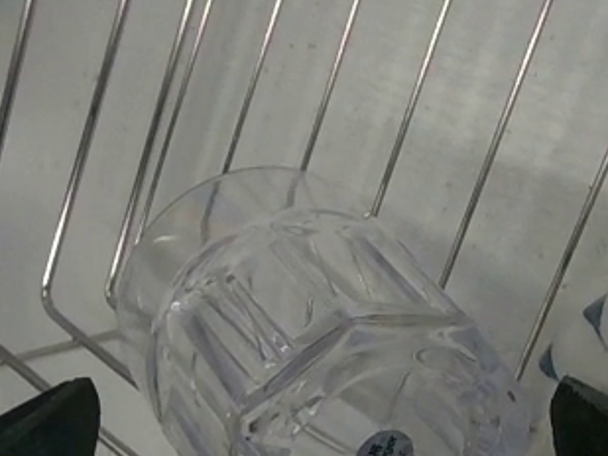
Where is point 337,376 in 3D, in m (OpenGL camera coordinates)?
(0.006, -0.028, -0.145)

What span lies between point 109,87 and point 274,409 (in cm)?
23.7

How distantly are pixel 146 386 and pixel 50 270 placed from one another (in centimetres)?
16.3

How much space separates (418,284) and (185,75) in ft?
0.617

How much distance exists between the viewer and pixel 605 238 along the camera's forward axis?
0.716 feet

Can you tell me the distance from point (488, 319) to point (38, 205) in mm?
229

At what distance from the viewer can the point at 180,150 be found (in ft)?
1.043

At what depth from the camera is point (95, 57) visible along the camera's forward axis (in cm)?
35.2

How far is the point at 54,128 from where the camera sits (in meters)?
0.366

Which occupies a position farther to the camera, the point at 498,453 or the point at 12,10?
the point at 12,10

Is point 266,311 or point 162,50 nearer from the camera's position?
point 266,311

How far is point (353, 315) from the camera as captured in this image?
14.7 centimetres

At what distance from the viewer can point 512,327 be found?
0.761 feet

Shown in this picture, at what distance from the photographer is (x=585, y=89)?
0.225 m

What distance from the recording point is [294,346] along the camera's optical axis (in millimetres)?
147

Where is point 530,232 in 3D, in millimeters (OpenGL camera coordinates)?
(68, -2, -231)

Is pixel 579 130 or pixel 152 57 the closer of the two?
pixel 579 130
